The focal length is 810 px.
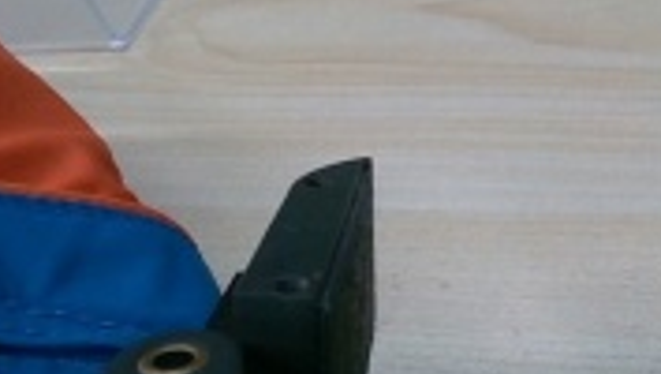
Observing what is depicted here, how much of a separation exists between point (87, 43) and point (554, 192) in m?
0.146

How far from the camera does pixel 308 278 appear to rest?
75 mm

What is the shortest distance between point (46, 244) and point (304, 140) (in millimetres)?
91

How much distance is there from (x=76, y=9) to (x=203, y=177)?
7.2 centimetres

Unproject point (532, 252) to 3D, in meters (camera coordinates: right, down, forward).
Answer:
(0.038, 0.012, 0.150)

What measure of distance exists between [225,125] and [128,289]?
0.330 feet

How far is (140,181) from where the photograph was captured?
0.200 meters

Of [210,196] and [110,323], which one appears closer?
[110,323]

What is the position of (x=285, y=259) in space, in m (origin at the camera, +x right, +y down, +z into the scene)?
(-0.004, 0.007, 0.078)

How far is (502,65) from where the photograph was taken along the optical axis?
0.619ft

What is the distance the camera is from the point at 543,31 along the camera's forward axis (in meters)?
0.192

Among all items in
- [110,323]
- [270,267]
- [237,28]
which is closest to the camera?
[270,267]

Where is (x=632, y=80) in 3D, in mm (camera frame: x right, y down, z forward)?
(67, -24, 172)

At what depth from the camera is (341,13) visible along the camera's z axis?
222 millimetres

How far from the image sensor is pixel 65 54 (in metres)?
0.248

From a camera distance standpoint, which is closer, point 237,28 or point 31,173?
point 31,173

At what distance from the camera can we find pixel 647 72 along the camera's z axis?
6.77 inches

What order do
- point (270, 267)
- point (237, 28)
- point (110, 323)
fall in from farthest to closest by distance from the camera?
point (237, 28)
point (110, 323)
point (270, 267)

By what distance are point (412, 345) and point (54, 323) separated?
2.54 inches

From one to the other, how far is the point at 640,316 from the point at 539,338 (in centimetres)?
1.8

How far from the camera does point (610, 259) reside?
144 millimetres

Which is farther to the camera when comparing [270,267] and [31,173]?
[31,173]

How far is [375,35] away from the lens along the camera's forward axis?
0.691ft
